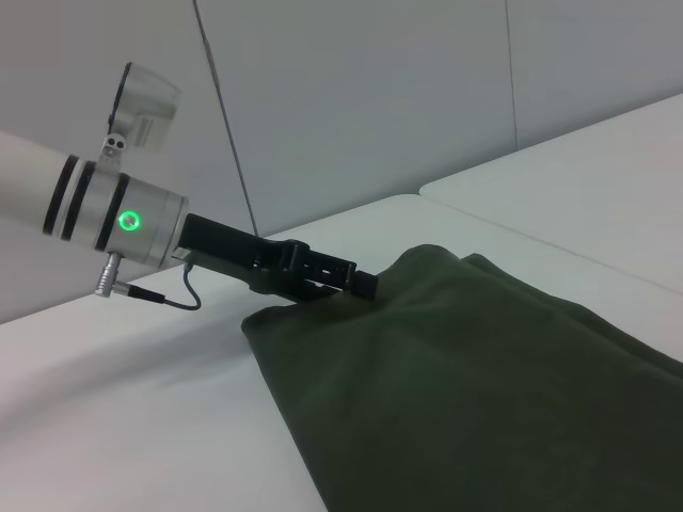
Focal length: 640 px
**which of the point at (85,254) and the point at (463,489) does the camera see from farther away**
The point at (85,254) is deeper.

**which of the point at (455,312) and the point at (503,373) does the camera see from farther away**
The point at (455,312) is deeper.

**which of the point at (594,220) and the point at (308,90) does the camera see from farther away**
The point at (308,90) is deeper.

